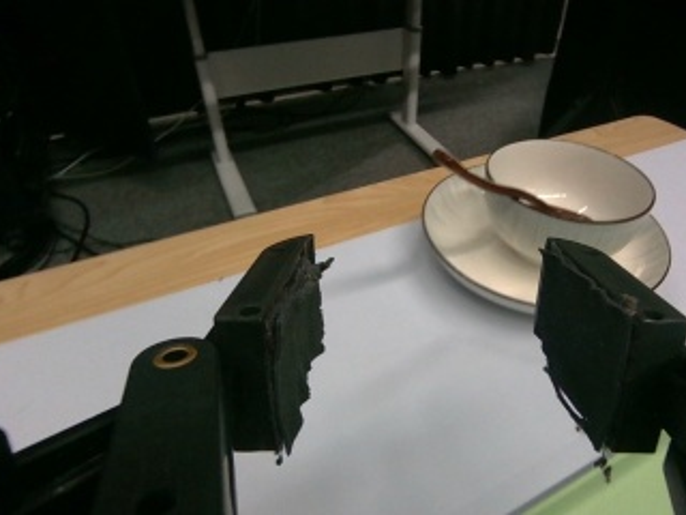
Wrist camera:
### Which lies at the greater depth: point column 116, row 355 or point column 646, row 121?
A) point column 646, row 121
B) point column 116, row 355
A

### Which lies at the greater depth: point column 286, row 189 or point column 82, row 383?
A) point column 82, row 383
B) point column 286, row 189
B

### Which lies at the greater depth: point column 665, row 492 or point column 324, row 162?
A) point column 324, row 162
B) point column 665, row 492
A

